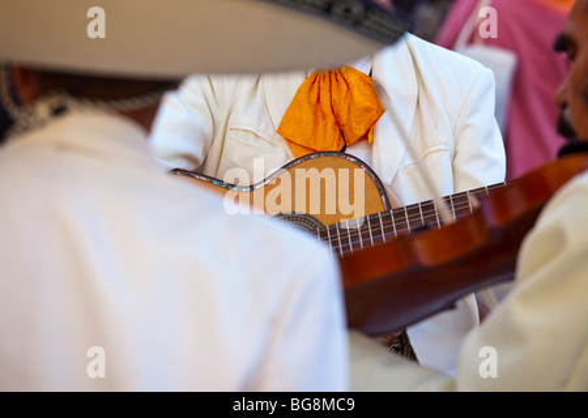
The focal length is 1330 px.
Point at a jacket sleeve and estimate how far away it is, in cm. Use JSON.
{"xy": [478, 137], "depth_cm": 230.8}
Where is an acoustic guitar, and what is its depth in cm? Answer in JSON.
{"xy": [337, 201], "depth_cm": 221.0}
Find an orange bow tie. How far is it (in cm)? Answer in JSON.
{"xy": [331, 111], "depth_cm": 232.1}
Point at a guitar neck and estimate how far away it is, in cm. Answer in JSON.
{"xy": [396, 221], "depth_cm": 213.2}
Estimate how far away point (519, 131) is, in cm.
292.0
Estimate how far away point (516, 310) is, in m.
1.64
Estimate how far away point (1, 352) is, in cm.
149.9
